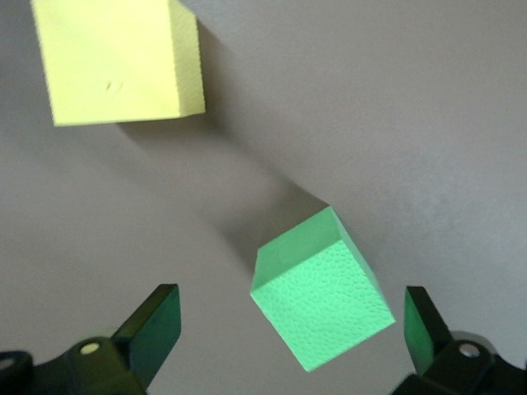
Sorting by position in the frame with the highest in the image listed first, which of the yellow block at column 121, row 50 or the green block at column 316, row 289 comes first? Return JSON.

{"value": "the yellow block"}

If the photo is rotated 90 degrees clockwise, which ends up farther right: the green block at column 316, row 289 or the yellow block at column 121, row 50? Return JSON.

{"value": "the yellow block"}

Which image half, right or left, should the arm drop a lid in so it shares a side with the yellow block at column 121, row 50? Return JSON.

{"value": "left"}

